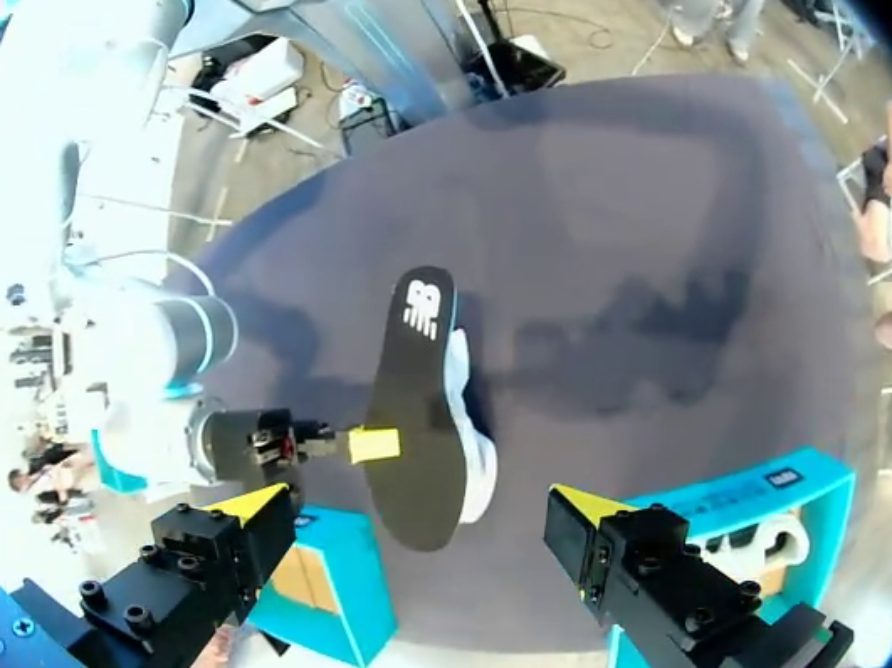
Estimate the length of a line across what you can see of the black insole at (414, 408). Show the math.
True size ~ 6.8 cm
Endpoints: (368, 408), (447, 408)
Apparent size = 447 - 368 = 79 px
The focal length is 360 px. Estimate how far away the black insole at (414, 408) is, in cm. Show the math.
Depth = focal length * true size / apparent size = 360 * 6.8 / 79 = 31.0 cm
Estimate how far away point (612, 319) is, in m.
0.426
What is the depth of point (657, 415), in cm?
40.1
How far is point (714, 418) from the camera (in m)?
0.364
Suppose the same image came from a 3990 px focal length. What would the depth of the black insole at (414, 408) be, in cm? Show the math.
Depth = focal length * true size / apparent size = 3990 * 6.8 / 79 = 343.4 cm
